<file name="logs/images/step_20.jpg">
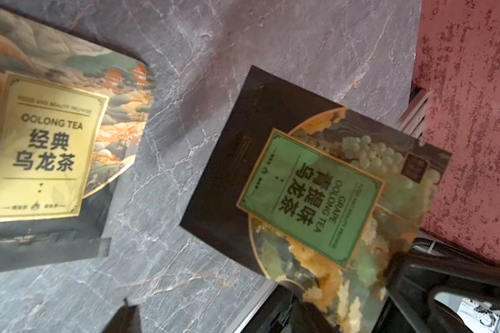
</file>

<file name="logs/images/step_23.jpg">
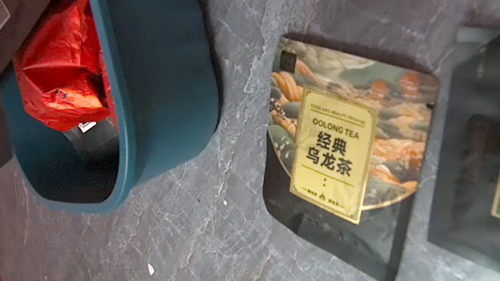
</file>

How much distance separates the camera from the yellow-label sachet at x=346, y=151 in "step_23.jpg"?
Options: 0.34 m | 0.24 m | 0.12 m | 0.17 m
0.17 m
